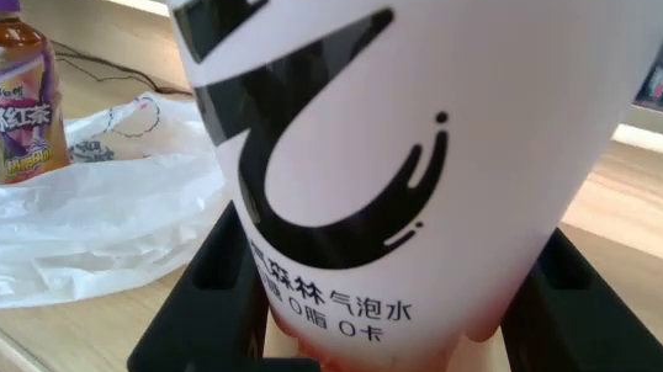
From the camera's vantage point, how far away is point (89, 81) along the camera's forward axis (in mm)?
812

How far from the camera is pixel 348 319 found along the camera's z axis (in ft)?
0.243

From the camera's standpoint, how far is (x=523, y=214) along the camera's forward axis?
0.059 meters

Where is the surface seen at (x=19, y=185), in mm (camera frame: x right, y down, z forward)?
(-230, 0, 304)

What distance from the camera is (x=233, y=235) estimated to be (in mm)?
96

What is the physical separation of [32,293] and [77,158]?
17.4 centimetres

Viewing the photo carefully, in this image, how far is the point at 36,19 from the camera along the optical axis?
0.942 m

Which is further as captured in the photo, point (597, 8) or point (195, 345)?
point (195, 345)

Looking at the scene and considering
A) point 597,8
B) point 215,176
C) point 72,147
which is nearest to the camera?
point 597,8

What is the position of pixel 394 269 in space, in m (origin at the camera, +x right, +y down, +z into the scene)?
(0.010, 0.013, 0.064)

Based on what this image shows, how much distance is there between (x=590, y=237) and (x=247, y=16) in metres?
0.617

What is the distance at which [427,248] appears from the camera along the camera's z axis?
0.199ft

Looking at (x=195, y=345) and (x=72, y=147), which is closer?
(x=195, y=345)

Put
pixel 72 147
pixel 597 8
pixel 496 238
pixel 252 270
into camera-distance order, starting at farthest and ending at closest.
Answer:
1. pixel 72 147
2. pixel 252 270
3. pixel 496 238
4. pixel 597 8

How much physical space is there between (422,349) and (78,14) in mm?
1036

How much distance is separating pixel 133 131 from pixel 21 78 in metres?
0.160

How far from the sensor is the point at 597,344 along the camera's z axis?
0.067 m

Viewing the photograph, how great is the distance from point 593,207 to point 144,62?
846 mm

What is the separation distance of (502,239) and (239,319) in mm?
48

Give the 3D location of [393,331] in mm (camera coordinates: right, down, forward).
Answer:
(12, 27, 74)

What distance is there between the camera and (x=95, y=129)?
0.478m

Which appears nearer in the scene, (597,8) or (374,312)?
(597,8)

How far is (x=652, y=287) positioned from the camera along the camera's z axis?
46.8 centimetres
